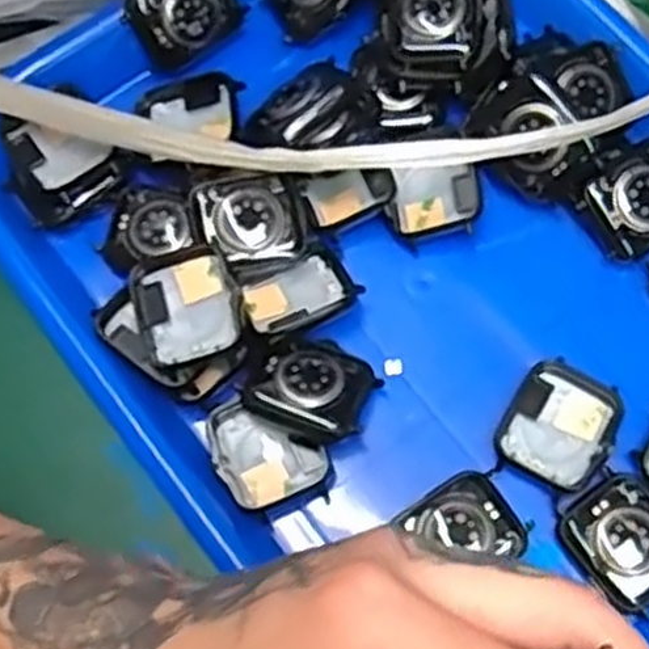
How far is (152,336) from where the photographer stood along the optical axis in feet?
1.18

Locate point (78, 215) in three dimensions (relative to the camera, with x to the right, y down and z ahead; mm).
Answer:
(-98, -43, 398)

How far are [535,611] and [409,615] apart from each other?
35mm

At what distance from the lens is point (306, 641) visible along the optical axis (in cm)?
21.0

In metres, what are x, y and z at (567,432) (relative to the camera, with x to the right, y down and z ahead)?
(0.089, 0.040, 0.348)

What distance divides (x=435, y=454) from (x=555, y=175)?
0.383 feet

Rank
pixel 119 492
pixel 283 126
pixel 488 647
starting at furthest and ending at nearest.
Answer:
pixel 119 492 > pixel 283 126 > pixel 488 647

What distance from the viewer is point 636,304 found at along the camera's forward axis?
0.37 meters

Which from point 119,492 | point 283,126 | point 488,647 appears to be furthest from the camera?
point 119,492

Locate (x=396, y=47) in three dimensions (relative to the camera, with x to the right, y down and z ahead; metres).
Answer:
(0.029, -0.109, 0.389)

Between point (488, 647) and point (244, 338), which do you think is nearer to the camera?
point (488, 647)

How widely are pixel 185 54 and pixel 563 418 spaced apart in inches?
8.60

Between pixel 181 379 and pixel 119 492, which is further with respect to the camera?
pixel 119 492

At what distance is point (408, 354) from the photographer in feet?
1.21

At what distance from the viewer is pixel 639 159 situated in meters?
0.36

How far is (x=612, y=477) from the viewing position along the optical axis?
1.098 ft

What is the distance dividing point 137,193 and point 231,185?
0.04 metres

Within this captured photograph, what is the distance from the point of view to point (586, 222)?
371 mm

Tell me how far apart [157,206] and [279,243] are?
5.3 centimetres

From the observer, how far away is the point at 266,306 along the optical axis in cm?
37.6

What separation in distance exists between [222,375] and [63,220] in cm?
9.7

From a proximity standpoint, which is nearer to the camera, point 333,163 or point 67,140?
point 333,163

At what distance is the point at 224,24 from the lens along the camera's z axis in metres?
0.42
